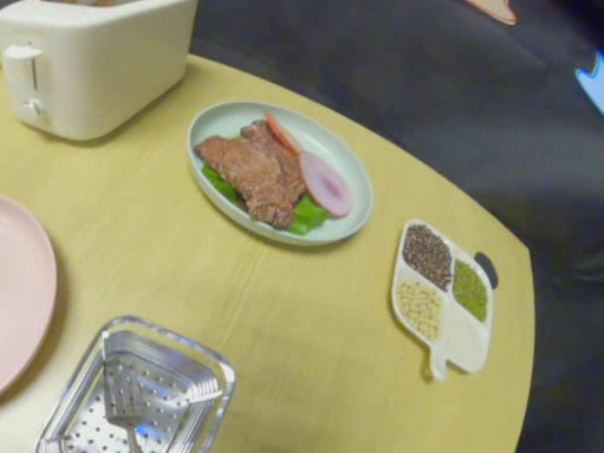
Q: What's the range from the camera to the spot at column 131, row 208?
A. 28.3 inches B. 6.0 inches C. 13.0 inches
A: C
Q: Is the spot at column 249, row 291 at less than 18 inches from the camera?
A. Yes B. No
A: A
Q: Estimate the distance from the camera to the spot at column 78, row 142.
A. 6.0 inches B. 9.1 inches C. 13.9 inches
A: C
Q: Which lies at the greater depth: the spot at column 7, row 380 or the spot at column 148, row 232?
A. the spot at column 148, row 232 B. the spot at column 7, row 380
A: A
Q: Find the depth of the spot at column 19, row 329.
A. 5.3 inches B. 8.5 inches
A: B
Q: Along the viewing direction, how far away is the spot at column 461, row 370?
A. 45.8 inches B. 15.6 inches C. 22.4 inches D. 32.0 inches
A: B
